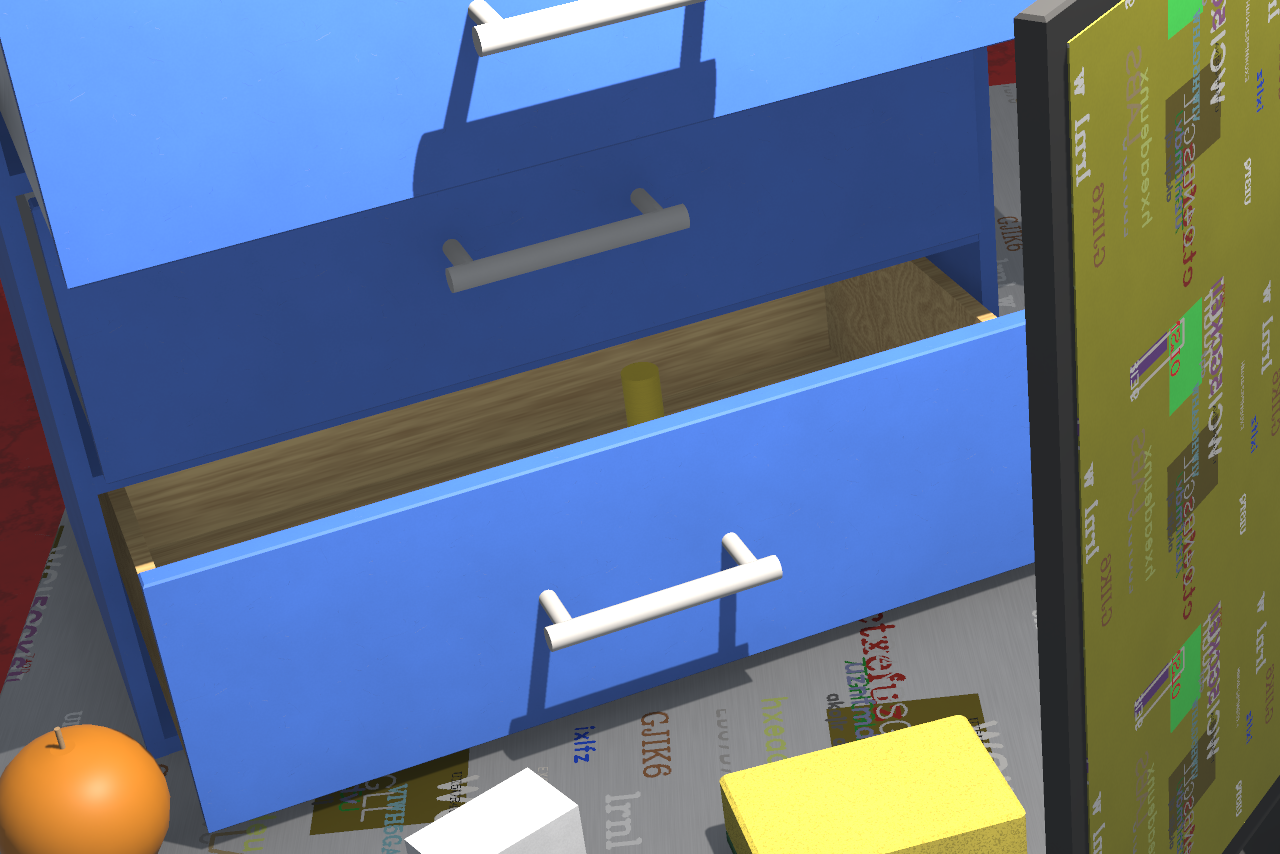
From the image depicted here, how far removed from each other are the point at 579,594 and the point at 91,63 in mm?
342

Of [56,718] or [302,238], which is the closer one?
[302,238]

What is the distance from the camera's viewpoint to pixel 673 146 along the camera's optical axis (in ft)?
3.42

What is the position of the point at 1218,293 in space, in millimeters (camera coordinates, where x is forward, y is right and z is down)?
(626, 152, -35)

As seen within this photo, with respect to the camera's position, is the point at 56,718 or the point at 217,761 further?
the point at 56,718

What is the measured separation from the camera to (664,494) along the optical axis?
40.94 inches

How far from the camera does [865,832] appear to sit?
94.7 centimetres

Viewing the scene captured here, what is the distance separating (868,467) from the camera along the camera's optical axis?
1.07 m

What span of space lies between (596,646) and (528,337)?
0.462 feet

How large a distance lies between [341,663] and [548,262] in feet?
0.63

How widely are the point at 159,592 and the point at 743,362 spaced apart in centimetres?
44.1

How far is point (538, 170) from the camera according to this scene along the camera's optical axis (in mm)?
1024

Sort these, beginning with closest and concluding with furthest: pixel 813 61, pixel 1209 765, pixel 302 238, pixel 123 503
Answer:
1. pixel 1209 765
2. pixel 813 61
3. pixel 302 238
4. pixel 123 503

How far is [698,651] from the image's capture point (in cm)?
108.6

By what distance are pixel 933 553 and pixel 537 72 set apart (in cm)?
34.4

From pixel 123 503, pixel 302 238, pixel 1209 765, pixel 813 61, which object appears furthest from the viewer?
pixel 123 503

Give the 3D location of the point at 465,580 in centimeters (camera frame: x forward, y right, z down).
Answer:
(102.2, -7.5, 6.6)

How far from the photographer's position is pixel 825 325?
4.351 ft

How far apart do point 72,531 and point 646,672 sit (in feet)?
1.22

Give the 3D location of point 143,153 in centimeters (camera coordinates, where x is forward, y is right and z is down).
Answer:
(84.1, -17.5, -9.6)

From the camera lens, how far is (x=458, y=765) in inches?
42.13

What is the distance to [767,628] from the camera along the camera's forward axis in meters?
1.09
